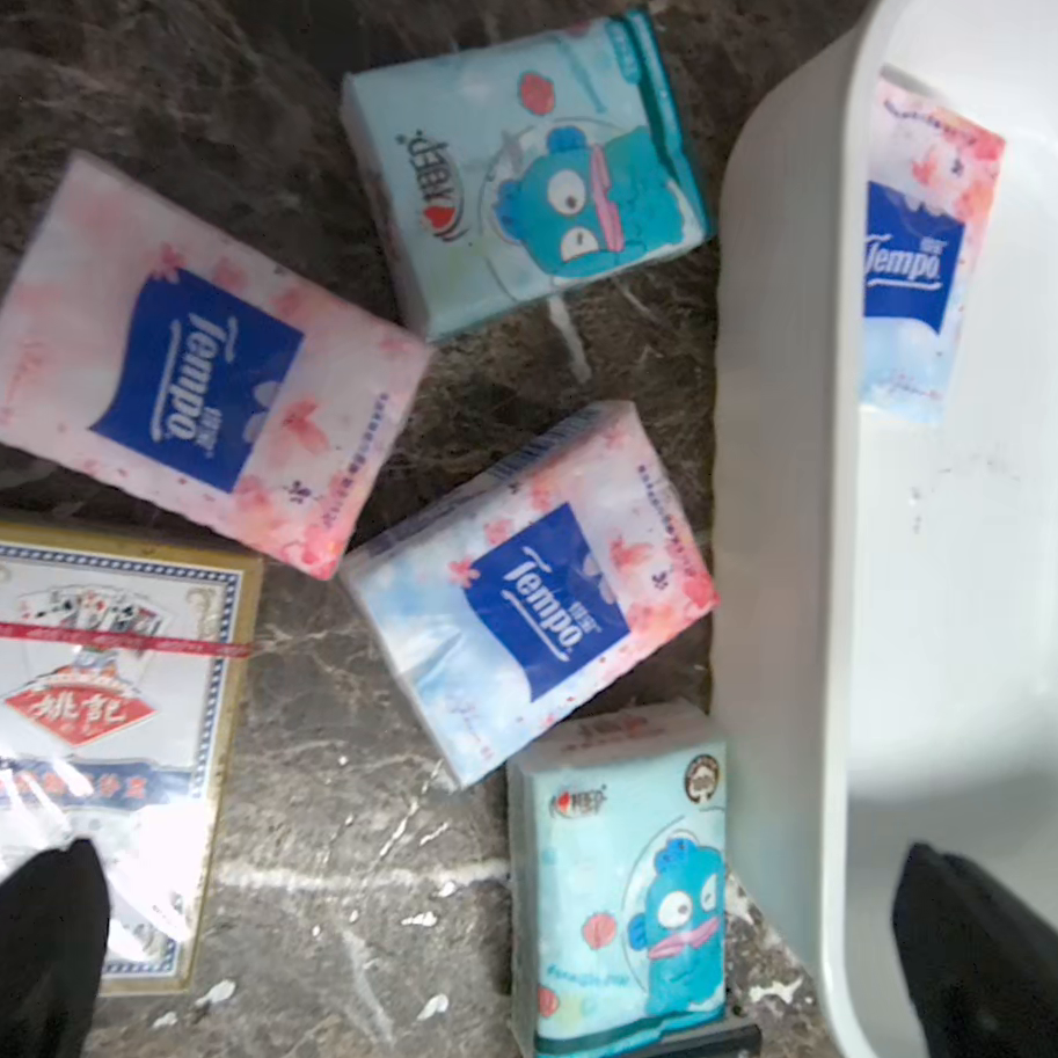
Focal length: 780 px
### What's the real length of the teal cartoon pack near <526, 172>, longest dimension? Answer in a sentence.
Based on the photo, the length of the teal cartoon pack near <526, 172> is estimated at 0.072 metres.

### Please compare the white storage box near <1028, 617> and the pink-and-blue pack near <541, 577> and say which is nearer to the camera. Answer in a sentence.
From the camera's viewpoint, the closer of the white storage box near <1028, 617> and the pink-and-blue pack near <541, 577> is the pink-and-blue pack.

